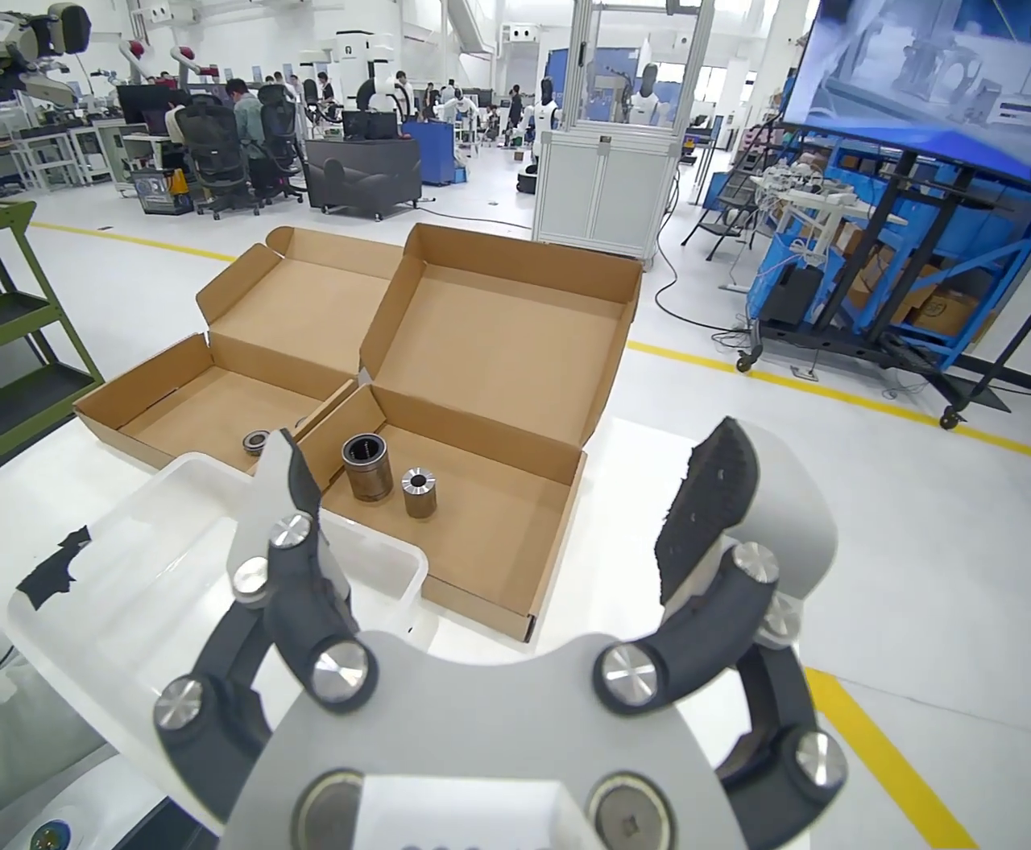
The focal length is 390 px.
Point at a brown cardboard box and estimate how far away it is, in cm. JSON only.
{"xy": [287, 314], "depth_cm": 62.6}
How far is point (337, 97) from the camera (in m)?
2.645
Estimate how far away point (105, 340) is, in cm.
154.2
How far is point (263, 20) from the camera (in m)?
4.113
